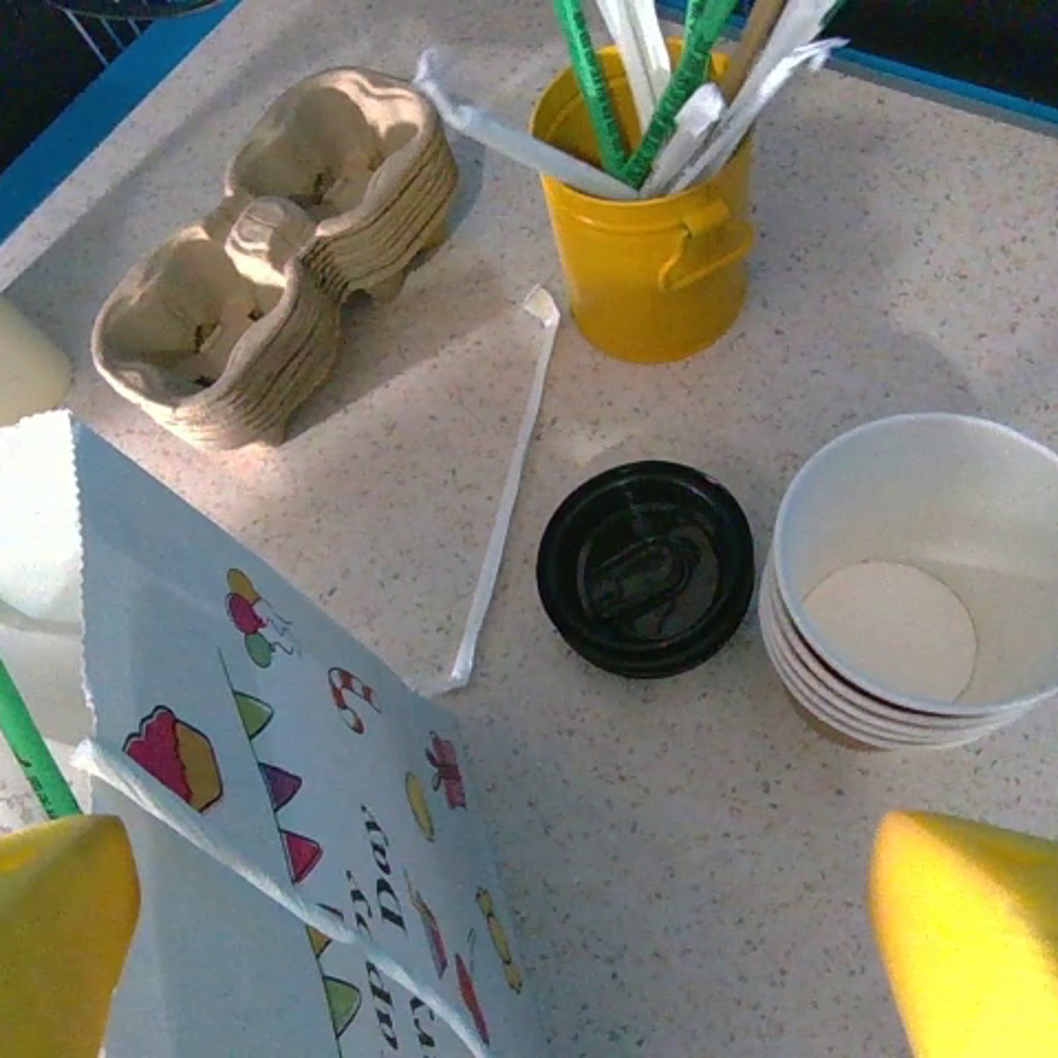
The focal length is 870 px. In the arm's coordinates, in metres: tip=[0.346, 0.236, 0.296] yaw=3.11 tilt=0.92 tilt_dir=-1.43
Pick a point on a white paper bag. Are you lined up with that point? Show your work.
White paper bag: pixel (243, 728)
Where the gripper would land if lowered straight down: (652, 917)
Error right in the image ≈ -0.067 m
Error up in the image ≈ 0.032 m
Image right, in the arm's axes = (cos(yaw), sin(yaw)) = (cos(3.11), sin(3.11)) = (-1.000, 0.032)
Image up, in the arm's axes = (-sin(yaw), cos(yaw)) = (-0.032, -1.000)
Move = error right × image right + error up × image up = -0.067 × (-1.000, 0.032) + 0.032 × (-0.032, -1.000) = (0.066, -0.034) m
Goal = tip + move = (0.346, 0.236) + (0.066, -0.034) = (0.412, 0.202) m
Distance to move = √(0.066² + (-0.034)²) = 0.074 m
Lined up (within 0.02 m)? 0.074 ≥ 0.02, so no
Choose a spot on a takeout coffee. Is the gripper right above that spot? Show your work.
Takeout coffee: pixel (644, 567)
Where the gripper would land if lowered straight down: (652, 917)
Error right in the image ≈ 0.010 m
Error up in the image ≈ 0.138 m
Image right, in the arm's axes = (cos(yaw), sin(yaw)) = (cos(3.11), sin(3.11)) = (-1.000, 0.032)
Image up, in the arm's axes = (-sin(yaw), cos(yaw)) = (-0.032, -1.000)
Move = error right × image right + error up × image up = 0.010 × (-1.000, 0.032) + 0.138 × (-0.032, -1.000) = (-0.014, -0.138) m
Goal = tip + move = (0.346, 0.236) + (-0.014, -0.138) = (0.332, 0.098) m
Distance to move = √((-0.014)² + (-0.138)²) = 0.139 m
Lined up (within 0.02 m)? 0.139 ≥ 0.02, so no
